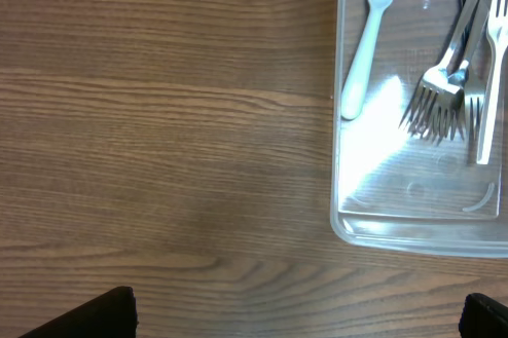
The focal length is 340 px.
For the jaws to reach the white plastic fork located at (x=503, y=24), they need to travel 7.4 inches right, 2.9 inches up and 10.6 inches forward.
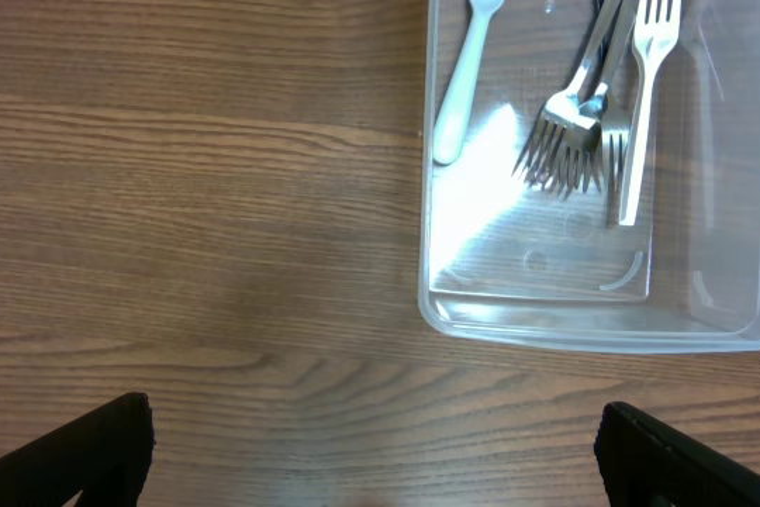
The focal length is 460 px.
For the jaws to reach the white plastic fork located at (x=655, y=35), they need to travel 7.5 inches right, 2.8 inches up and 10.8 inches forward.
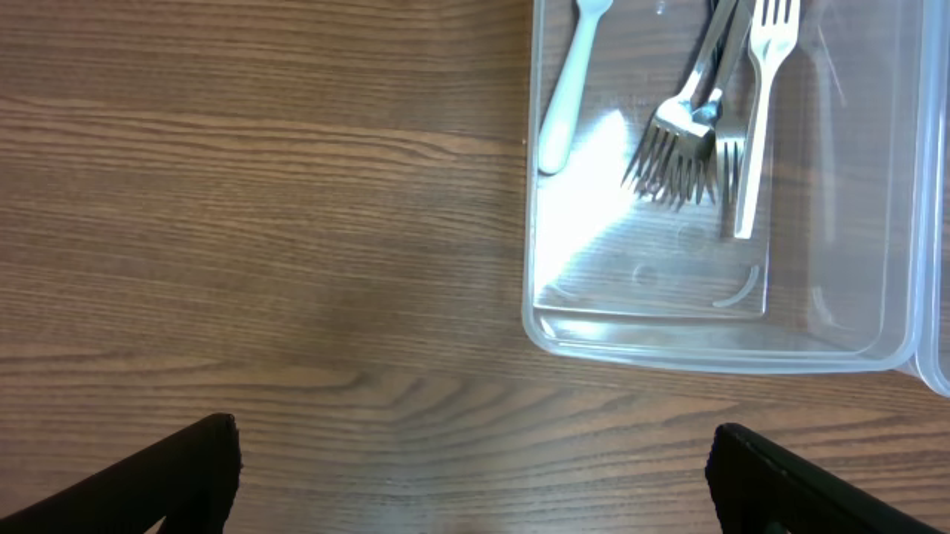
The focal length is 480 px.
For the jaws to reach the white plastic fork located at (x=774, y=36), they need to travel 7.6 inches right, 2.8 inches up and 10.8 inches forward.
